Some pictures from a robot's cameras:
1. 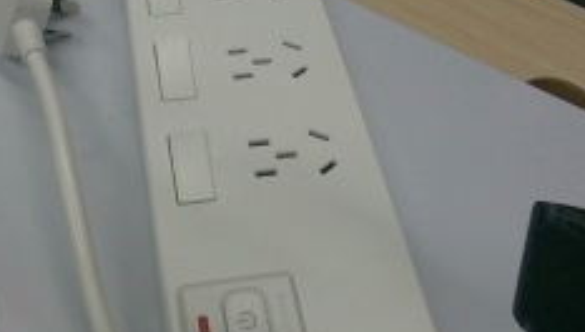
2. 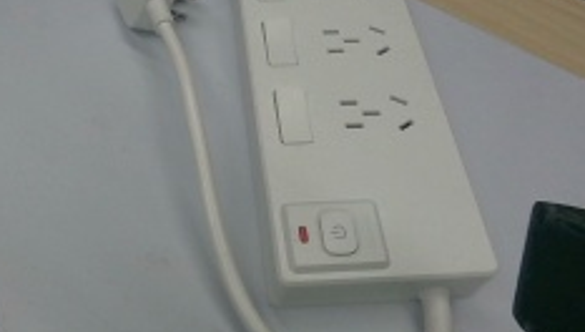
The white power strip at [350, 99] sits 253mm from the camera.
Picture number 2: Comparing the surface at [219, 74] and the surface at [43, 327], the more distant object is the surface at [219, 74].
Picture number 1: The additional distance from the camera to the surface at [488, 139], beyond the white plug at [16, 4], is 52mm.
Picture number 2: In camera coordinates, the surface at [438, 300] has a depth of 220mm.
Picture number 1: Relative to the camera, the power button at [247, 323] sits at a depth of 166mm.
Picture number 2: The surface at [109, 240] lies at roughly 224mm from the camera.
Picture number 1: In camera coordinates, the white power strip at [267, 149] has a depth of 201mm.
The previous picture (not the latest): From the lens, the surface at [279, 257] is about 182mm away.
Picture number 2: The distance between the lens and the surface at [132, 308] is 210mm.
